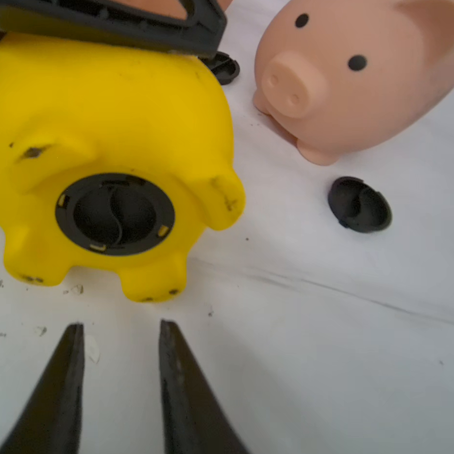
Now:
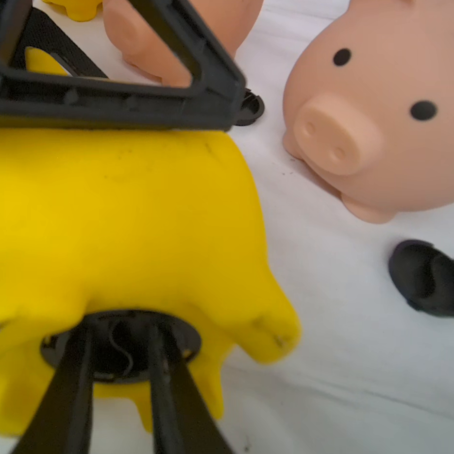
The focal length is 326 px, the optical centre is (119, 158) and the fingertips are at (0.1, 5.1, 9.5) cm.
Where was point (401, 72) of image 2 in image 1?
[344, 32]
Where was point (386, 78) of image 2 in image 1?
[332, 37]
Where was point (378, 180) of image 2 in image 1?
[324, 122]
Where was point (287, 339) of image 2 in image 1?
[234, 202]
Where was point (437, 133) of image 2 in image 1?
[366, 81]
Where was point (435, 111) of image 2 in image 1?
[365, 64]
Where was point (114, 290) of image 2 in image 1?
[118, 153]
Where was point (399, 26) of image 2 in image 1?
out of view
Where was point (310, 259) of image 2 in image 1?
[268, 189]
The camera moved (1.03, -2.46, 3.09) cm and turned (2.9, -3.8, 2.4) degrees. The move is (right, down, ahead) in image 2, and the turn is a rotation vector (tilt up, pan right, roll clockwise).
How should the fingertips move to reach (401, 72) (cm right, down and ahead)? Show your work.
Match in image 1: (344, 32)
Lens distortion: small, but non-square pixels can throw off triangulation
Depth ≈ 13.4 cm
Right of the camera ≈ 11.6 cm
Down from the camera ≈ -3.3 cm
Offset = (right, down, depth) - fingertips = (11.6, -3.3, 13.4) - (0.1, 5.1, 9.5) = (11.5, -8.4, 3.9) cm
Between the fingers? no
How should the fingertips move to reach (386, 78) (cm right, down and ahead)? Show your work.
Match in image 1: (332, 37)
Lens distortion: small, but non-square pixels can throw off triangulation
Depth ≈ 13.8 cm
Right of the camera ≈ 11.3 cm
Down from the camera ≈ -3.1 cm
Offset = (right, down, depth) - fingertips = (11.3, -3.1, 13.8) - (0.1, 5.1, 9.5) = (11.2, -8.2, 4.3) cm
Between the fingers? no
